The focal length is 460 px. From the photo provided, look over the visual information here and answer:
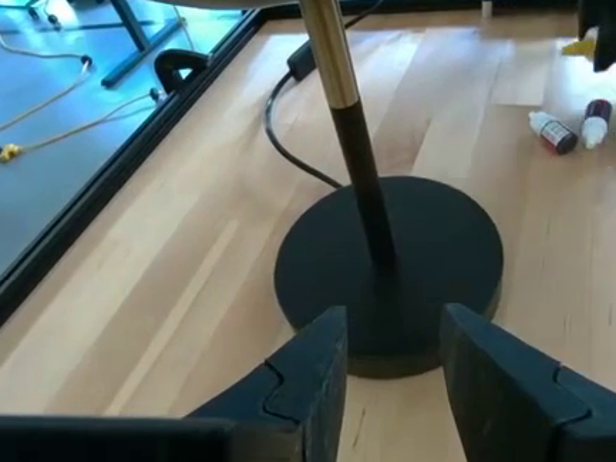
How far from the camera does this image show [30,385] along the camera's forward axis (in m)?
0.344

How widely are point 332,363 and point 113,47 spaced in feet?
12.093

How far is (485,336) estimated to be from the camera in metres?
0.083

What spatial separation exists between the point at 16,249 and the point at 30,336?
1877 millimetres

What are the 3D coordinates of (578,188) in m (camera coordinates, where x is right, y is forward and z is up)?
(0.203, 0.332, 0.032)

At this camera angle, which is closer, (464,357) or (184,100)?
(464,357)

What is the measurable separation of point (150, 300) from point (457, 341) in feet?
1.059

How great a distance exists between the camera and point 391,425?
0.837 feet

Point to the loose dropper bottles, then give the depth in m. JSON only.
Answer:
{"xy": [596, 124], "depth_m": 0.348}

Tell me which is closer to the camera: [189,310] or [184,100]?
[189,310]

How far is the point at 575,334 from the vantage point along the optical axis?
0.260 metres

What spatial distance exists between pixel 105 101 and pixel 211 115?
8.169ft

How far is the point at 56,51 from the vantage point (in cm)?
344.5

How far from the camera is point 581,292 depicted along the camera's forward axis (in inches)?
10.89

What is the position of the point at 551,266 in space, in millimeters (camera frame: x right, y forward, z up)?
(162, 294, -24)

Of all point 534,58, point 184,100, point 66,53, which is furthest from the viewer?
point 66,53

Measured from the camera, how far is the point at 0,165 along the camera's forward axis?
8.278 ft

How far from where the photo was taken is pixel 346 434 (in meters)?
0.259
